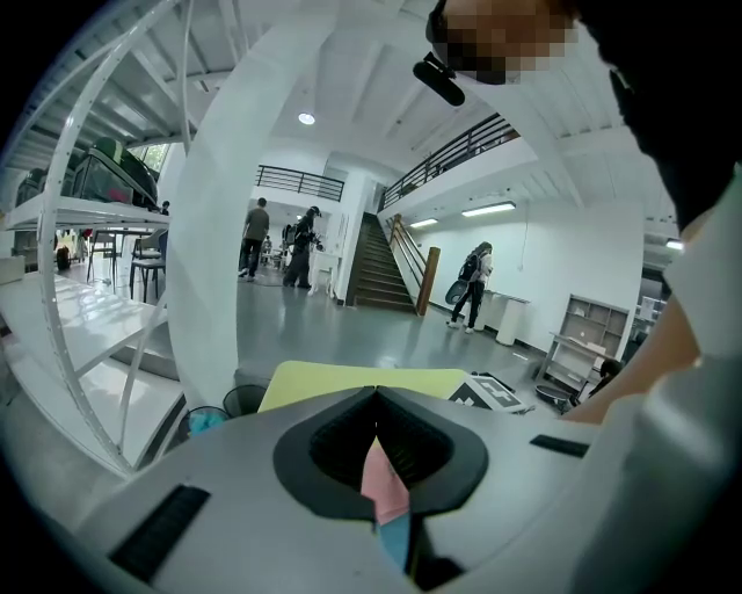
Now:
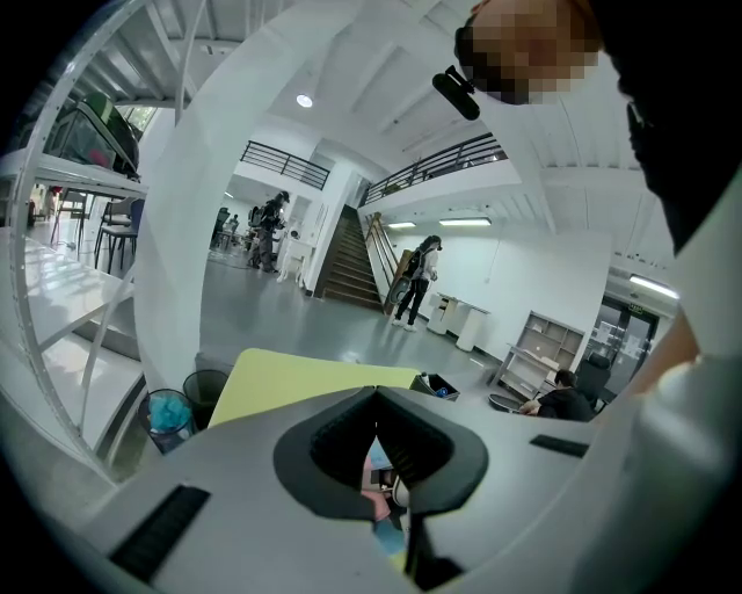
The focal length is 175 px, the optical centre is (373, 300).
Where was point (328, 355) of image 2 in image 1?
[365, 362]
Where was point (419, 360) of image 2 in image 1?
[458, 359]
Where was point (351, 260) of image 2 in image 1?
[378, 265]
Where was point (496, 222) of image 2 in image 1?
[520, 204]
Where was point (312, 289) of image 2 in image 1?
[343, 298]
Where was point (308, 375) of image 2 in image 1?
[347, 384]
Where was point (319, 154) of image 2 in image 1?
[331, 168]
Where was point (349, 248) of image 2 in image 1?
[374, 254]
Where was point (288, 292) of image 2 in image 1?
[320, 304]
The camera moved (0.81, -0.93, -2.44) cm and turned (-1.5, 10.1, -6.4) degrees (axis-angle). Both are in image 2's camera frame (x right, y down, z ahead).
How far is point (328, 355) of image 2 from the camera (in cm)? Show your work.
Same point in image 1: (365, 362)
Lens distortion: small
With the camera's turn undone = (365, 362) rotated by (1.5, -10.1, 6.4) degrees = (327, 355)
Disparity in x = 327 - 328 = -1 px, too small to triangulate
Depth: about 125.0 cm
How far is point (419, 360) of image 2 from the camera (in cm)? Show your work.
Same point in image 1: (458, 359)
Lens distortion: small
With the camera's turn undone = (458, 359) rotated by (1.5, -10.1, 6.4) degrees = (416, 357)
Disparity in x = 416 - 419 = -3 px, too small to triangulate
Depth: about 172.0 cm
